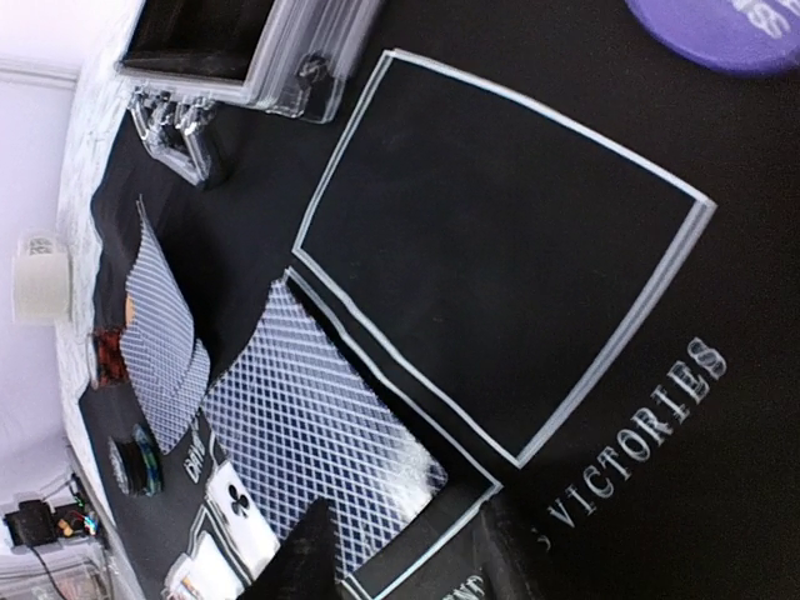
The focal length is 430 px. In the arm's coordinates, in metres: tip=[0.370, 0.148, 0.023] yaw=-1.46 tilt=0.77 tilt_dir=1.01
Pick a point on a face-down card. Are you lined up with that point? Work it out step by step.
Face-down card: at (314, 438)
Going straight down, the gripper lands at: (432, 500)
Offset right in the image: about -0.040 m
Offset up in the image: about 0.010 m
Image right, in the arm's axes = (cos(yaw), sin(yaw)) = (cos(-1.46), sin(-1.46)) = (0.111, -0.994)
Image up, in the arm's axes = (-sin(yaw), cos(yaw)) = (0.994, 0.111)
Move = offset right * image right + offset up * image up = -0.040 * (0.111, -0.994) + 0.010 * (0.994, 0.111) = (0.006, 0.041) m
Goal = tip + move = (0.370, 0.148) + (0.006, 0.041) = (0.376, 0.189) m
Distance to move = sqrt(0.006^2 + 0.041^2) = 0.041 m
Lined up (within 0.02 m)? 0.041 >= 0.02, so no
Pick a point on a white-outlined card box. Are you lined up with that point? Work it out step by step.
White-outlined card box: at (500, 250)
Going straight down, the gripper lands at: (432, 500)
Offset right in the image: about 0.019 m
Offset up in the image: about 0.062 m
Image right, in the arm's axes = (cos(yaw), sin(yaw)) = (cos(-1.46), sin(-1.46)) = (0.111, -0.994)
Image up, in the arm's axes = (-sin(yaw), cos(yaw)) = (0.994, 0.111)
Move = offset right * image right + offset up * image up = 0.019 * (0.111, -0.994) + 0.062 * (0.994, 0.111) = (0.064, -0.012) m
Goal = tip + move = (0.370, 0.148) + (0.064, -0.012) = (0.434, 0.136) m
Distance to move = sqrt(0.064^2 + (-0.012)^2) = 0.065 m
Lined up (within 0.02 m)? 0.065 >= 0.02, so no
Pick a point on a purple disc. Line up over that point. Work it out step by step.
Purple disc: at (725, 19)
Going straight down, the gripper lands at: (432, 500)
Offset right in the image: about 0.077 m
Offset up in the image: about 0.105 m
Image right, in the arm's axes = (cos(yaw), sin(yaw)) = (cos(-1.46), sin(-1.46)) = (0.111, -0.994)
Image up, in the arm's axes = (-sin(yaw), cos(yaw)) = (0.994, 0.111)
Move = offset right * image right + offset up * image up = 0.077 * (0.111, -0.994) + 0.105 * (0.994, 0.111) = (0.113, -0.065) m
Goal = tip + move = (0.370, 0.148) + (0.113, -0.065) = (0.483, 0.083) m
Distance to move = sqrt(0.113^2 + (-0.065)^2) = 0.130 m
Already lined up (within 0.02 m)? 0.130 >= 0.02, so no
